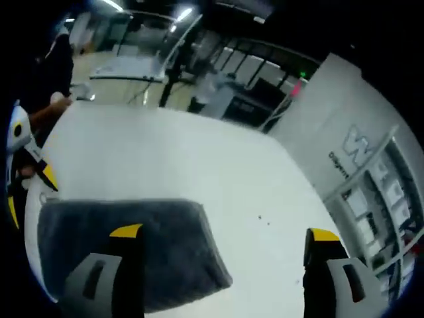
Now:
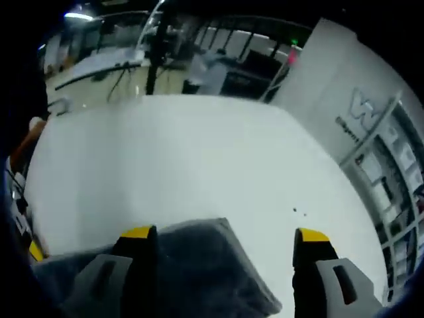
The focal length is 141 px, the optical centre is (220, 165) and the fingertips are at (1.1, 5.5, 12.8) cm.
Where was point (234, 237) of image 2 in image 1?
[205, 216]
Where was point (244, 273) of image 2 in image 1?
[206, 244]
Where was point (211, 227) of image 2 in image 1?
[188, 204]
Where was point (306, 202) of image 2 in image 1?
[276, 215]
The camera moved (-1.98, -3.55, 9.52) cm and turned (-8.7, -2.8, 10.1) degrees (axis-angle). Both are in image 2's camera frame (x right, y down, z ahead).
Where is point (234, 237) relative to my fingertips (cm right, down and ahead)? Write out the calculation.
Match in image 1: (205, 216)
Lens distortion: small
Without the rotation = (205, 216) rotated by (8.7, 2.8, -10.1) degrees = (219, 194)
Shift in y = 194 − 237 = -43 px
Pixels from centre = 194 − 165 = 29 px
Depth = (focal length × move down − pixels from centre × move ahead) ÷ shift = (141 × (-3.55) − 29 × 9.52) ÷ (-43) = (-500.55 − 276.08) ÷ (-43) = -776.63 ÷ (-43) = 18.1 cm
Right of the camera ≈ 2.0 cm
Down from the camera ≈ 10.3 cm
From the fingertips = (right, down, depth) − fingertips = (2.0, 10.3, 18.1) − (1.1, 5.5, 12.8) = (0.9, 4.8, 5.3) cm
If I closed now, would that point be between the fingertips? no
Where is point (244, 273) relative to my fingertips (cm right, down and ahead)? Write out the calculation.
Match in image 1: (206, 244)
Lens distortion: too large to triangulate
Depth by eye ≈ 14.6 cm
Right of the camera ≈ 3.3 cm
Down from the camera ≈ 14.6 cm
From the fingertips = (right, down, depth) − fingertips = (3.3, 14.6, 14.6) − (1.1, 5.5, 12.8) = (2.2, 9.1, 1.8) cm
If I closed now, would that point be between the fingertips? no
